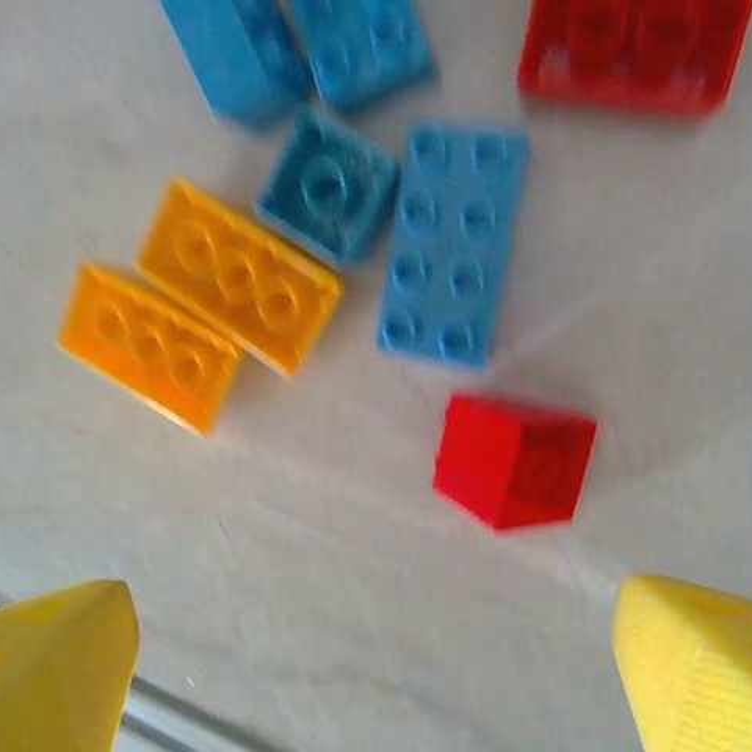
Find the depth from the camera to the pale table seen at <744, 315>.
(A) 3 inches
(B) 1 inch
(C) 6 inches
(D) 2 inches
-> (C)
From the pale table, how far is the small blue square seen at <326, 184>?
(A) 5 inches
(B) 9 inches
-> (A)
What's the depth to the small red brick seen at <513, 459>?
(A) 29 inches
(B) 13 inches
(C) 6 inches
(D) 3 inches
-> (C)
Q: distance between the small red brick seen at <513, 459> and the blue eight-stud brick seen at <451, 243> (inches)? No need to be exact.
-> 2 inches.
